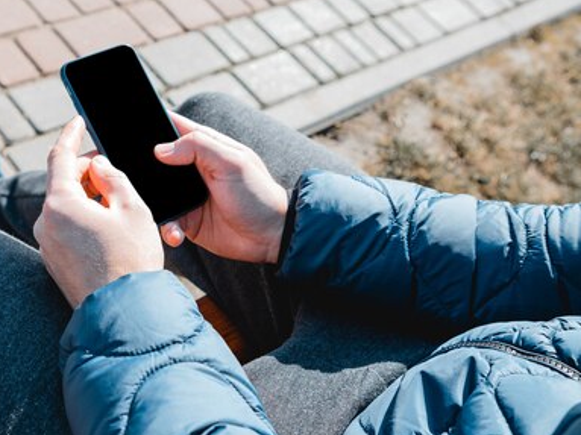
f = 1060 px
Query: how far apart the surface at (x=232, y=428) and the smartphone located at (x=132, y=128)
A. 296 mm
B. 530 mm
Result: A. 296 mm
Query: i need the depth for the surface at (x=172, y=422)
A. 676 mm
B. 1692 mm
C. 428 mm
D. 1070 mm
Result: A. 676 mm
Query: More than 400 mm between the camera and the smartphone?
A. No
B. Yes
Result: B. Yes
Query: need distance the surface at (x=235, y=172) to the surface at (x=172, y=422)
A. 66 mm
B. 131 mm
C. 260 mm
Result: C. 260 mm
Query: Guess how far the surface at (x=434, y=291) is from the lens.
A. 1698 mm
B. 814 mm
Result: B. 814 mm
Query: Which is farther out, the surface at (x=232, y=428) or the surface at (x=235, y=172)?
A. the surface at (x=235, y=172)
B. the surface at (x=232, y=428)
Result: A. the surface at (x=235, y=172)
